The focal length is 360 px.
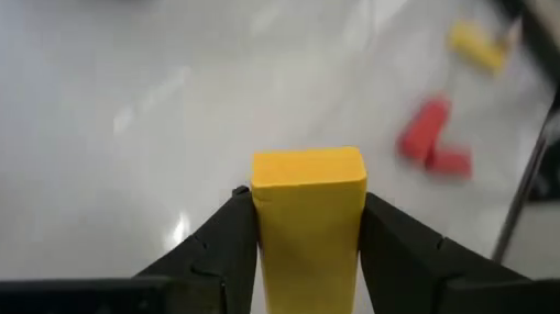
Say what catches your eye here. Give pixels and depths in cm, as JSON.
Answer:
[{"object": "yellow block", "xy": [307, 222], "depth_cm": 9.2}]

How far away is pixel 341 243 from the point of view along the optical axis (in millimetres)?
97

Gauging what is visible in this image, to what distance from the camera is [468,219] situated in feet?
1.36

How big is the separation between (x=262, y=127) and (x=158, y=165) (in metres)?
0.09

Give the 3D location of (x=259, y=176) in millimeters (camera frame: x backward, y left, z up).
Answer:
(-88, 5, -5)

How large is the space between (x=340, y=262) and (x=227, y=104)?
0.22 m

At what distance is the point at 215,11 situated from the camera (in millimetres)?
314

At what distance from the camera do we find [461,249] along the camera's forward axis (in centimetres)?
7.0

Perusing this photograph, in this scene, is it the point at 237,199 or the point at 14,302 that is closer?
the point at 14,302

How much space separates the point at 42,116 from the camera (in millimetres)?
234

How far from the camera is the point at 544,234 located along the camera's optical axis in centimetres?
50.7

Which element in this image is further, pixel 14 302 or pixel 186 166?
pixel 186 166

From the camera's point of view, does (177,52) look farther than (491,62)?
No

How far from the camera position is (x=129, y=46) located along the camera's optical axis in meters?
0.27

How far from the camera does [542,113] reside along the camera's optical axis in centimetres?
55.1

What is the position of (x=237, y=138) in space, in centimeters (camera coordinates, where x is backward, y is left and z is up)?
(-29.7, 3.6, 1.5)

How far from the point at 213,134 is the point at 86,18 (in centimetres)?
12.9

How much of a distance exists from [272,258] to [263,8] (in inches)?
11.69
